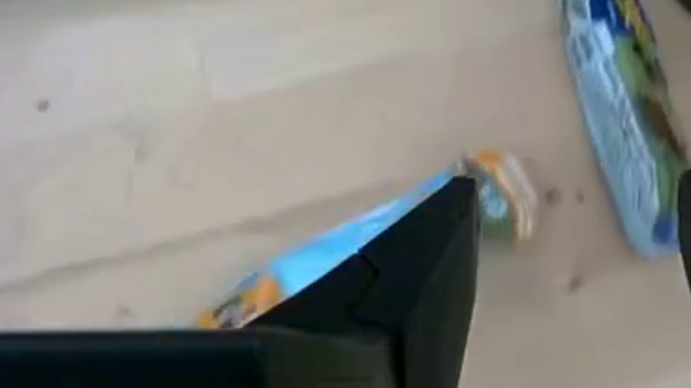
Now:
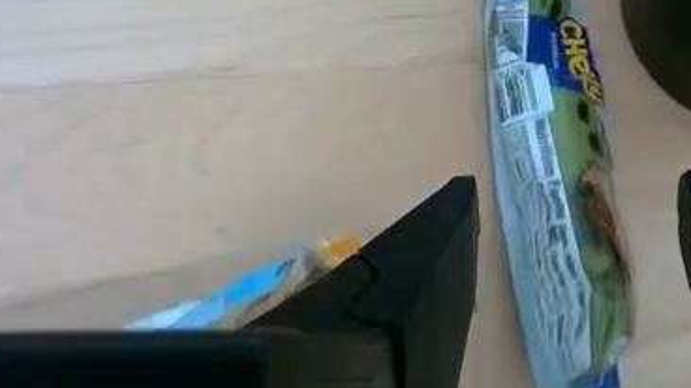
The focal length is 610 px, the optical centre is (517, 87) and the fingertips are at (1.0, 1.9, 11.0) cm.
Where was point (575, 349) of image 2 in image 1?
[650, 207]
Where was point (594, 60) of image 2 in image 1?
[644, 13]
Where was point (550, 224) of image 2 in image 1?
[622, 126]
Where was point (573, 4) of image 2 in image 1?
out of view
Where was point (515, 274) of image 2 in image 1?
[605, 167]
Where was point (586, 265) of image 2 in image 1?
[651, 150]
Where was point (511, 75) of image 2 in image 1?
[582, 34]
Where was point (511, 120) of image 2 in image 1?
[587, 65]
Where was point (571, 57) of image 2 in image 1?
[626, 13]
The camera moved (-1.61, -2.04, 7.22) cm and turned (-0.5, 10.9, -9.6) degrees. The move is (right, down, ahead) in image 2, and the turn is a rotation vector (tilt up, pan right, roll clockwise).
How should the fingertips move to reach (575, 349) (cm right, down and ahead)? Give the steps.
In image 1: (650, 207)
Lens distortion: small
With the camera's turn undone = (650, 207) rotated by (0.5, -10.9, 9.6) degrees = (512, 210)
Parallax in y = 210 - 349 = -139 px
Pixels from centre = 210 - 87 = 123 px
Depth = (focal length × move down - pixels from centre × move ahead) / parallax = (610 × (-2.04) - 123 × 7.22) / (-139) = (-1244.4 - 888.06) / (-139) = -2132.46 / (-139) = 15.3 cm
Right of the camera = (x - centre x) × depth / focal length = (575 - 517) × 15.3 / 610 = 1.5 cm
Down from the camera = (y - centre y) × depth / focal length = (349 - 87) × 15.3 / 610 = 6.6 cm
Offset = (right, down, depth) - fingertips = (1.5, 6.6, 15.3) - (1.0, 1.9, 11.0) = (0.5, 4.7, 4.3) cm
Between the fingers? no
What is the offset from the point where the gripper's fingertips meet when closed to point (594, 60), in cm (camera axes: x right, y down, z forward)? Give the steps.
In image 1: (644, 13)
Lens distortion: small
With the camera's turn undone = (644, 13) rotated by (0.5, -10.9, 9.6) degrees = (537, 21)
Parallax in x = 537 - 594 = -57 px
Pixels from centre = 537 - 517 = 20 px
Depth = (focal length × move right - pixels from centre × move ahead) / parallax = (610 × (-1.61) - 20 × 7.22) / (-57) = (-982.1 - 144.4) / (-57) = -1126.5 / (-57) = 19.8 cm
Right of the camera = (x - centre x) × depth / focal length = (594 - 517) × 19.8 / 610 = 2.5 cm
Down from the camera = (y - centre y) × depth / focal length = (60 - 87) × 19.8 / 610 = -0.9 cm
Offset = (right, down, depth) - fingertips = (2.5, -0.9, 19.8) - (1.0, 1.9, 11.0) = (1.5, -2.8, 8.8) cm
Between the fingers? no
